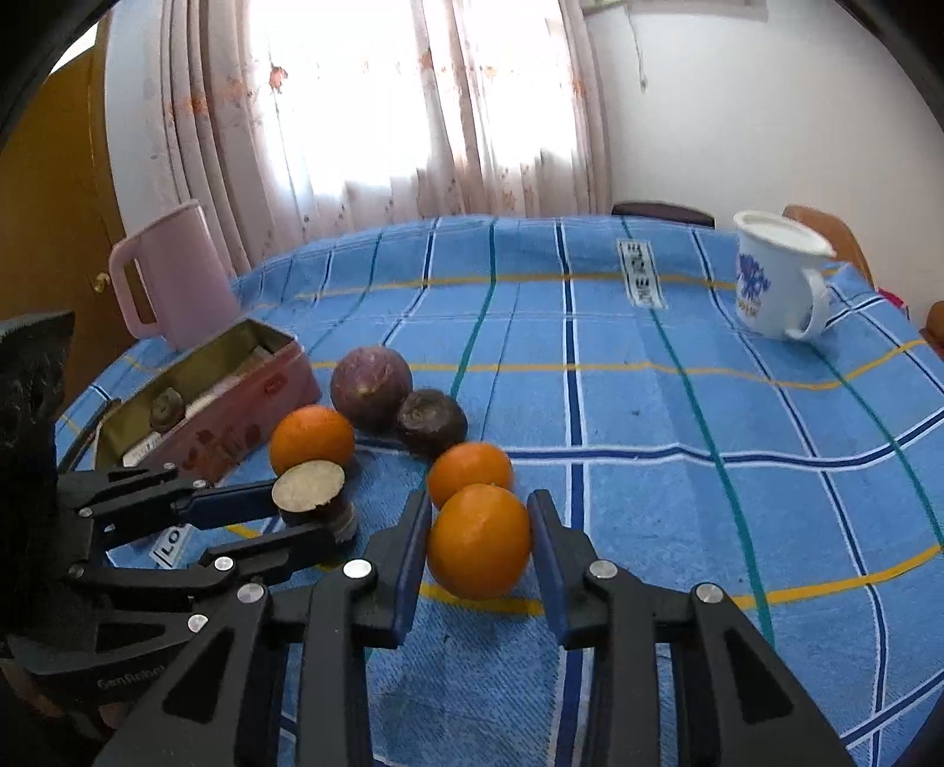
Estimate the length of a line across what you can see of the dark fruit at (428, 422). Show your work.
Physical size: about 3.5 cm
Edge pixels: (401, 440), (457, 404)
Size in pixels = sqrt((457 - 401)^2 + (440 - 404)^2) = 67 px
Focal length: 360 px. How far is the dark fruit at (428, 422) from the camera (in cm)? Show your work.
Depth = focal length * physical size / size in pixels = 360 * 3.5 / 67 = 18.8 cm
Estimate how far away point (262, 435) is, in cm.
21.9
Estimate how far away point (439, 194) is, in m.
1.27
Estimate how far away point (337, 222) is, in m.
1.06
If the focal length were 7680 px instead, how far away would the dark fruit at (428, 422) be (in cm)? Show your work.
Depth = focal length * physical size / size in pixels = 7680 * 3.5 / 67 = 401.2 cm
